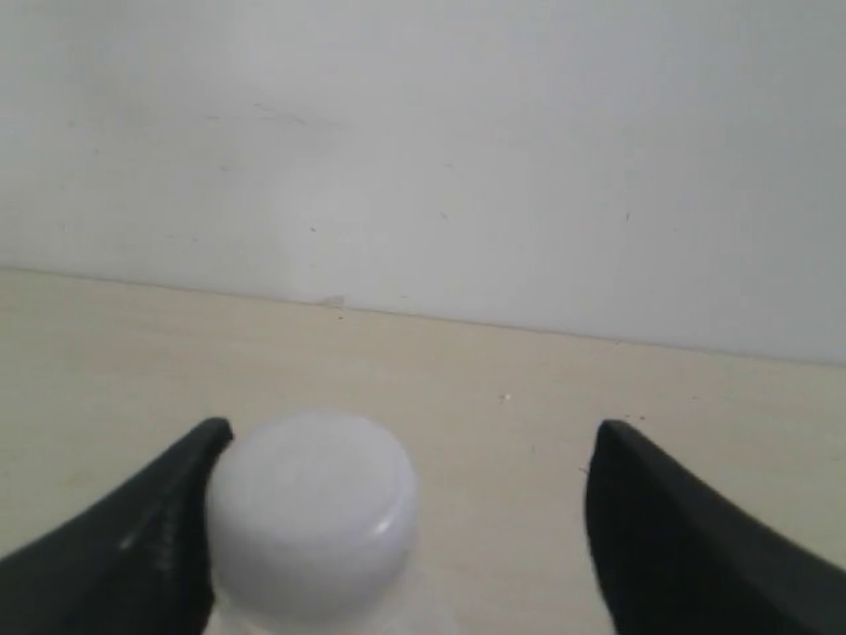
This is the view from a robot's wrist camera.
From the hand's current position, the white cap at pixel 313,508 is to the left.
